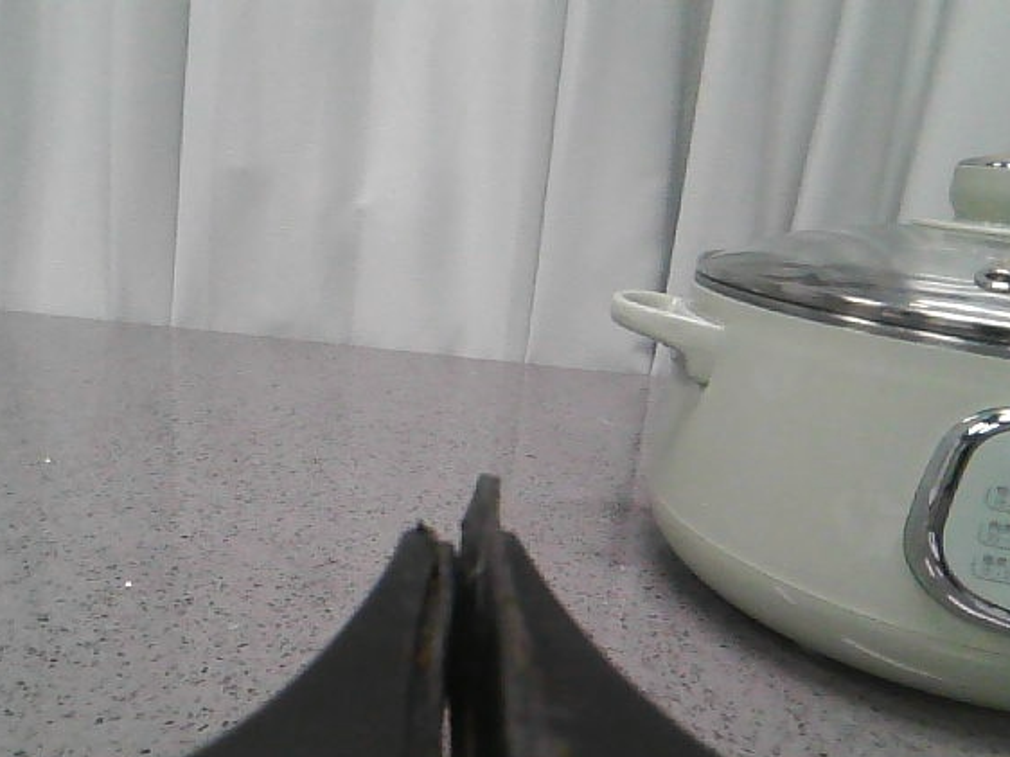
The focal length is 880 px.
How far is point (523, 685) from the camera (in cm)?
8.0
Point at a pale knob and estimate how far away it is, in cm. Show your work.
Location: (1000, 186)
Edges: (994, 224), (998, 156)
Span in the image = √((998 - 994)² + (224 - 156)²) = 68 px
True span ≈ 2.6 cm
Depth = focal length × true span / span in the image = 880 × 2.6 / 68 = 33.6 cm
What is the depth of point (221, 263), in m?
0.770
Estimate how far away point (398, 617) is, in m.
0.096
